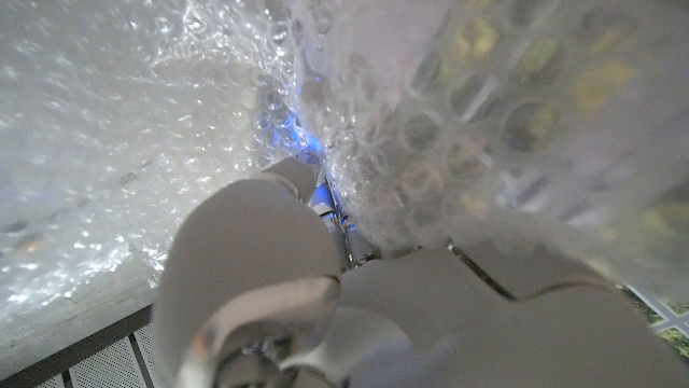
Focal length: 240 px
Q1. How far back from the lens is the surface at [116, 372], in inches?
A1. Somewhere near 39.0 inches.

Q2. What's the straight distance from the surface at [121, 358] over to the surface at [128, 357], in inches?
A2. I get 1.0 inches.

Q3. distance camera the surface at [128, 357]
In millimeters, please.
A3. I'd say 1032 millimeters.

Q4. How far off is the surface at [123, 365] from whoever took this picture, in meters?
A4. Roughly 1.010 meters from the viewpoint.

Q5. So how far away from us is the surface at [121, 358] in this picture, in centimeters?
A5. 102.2 centimeters from the camera.

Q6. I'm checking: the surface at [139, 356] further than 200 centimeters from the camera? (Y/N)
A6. N.

